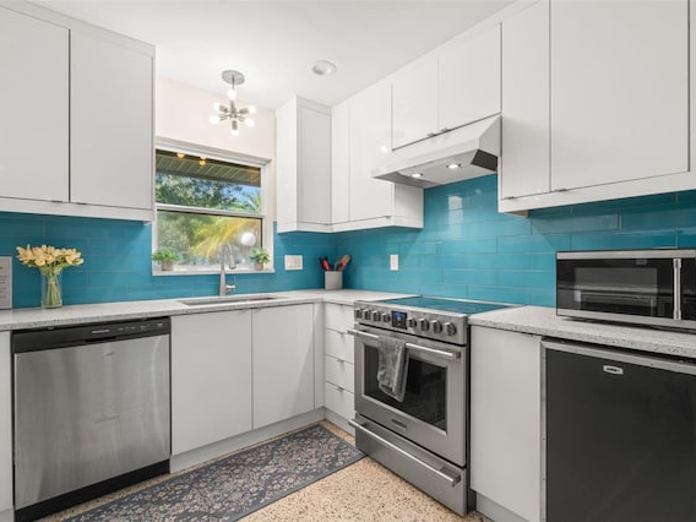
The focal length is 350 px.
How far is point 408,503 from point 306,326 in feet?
4.21

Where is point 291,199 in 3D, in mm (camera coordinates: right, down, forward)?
(-485, -529, 2982)

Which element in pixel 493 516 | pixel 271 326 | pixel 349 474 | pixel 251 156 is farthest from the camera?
pixel 251 156

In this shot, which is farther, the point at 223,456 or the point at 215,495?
the point at 223,456

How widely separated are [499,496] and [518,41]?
227cm

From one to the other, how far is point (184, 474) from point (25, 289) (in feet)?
4.80

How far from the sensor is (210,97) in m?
2.82

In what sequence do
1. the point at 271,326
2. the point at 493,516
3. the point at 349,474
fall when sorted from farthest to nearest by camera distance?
the point at 271,326, the point at 349,474, the point at 493,516

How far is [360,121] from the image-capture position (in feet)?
9.19

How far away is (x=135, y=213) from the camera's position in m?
2.22

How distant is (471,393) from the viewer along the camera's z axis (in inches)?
69.7

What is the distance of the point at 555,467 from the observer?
1.46 meters

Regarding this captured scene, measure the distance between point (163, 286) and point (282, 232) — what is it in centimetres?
105

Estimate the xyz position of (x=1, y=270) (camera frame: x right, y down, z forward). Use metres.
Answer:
(-1.98, 0.05, 2.00)

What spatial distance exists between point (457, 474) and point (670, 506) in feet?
2.69

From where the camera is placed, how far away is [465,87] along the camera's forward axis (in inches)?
81.7

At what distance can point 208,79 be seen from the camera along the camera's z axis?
262cm

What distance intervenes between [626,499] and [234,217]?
2.96 meters

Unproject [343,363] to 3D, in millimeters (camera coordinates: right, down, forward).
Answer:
(-31, 741, 2545)

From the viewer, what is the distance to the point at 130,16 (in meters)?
1.97

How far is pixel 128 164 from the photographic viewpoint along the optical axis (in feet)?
7.18

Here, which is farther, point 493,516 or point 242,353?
point 242,353

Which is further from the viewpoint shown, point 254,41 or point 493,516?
point 254,41
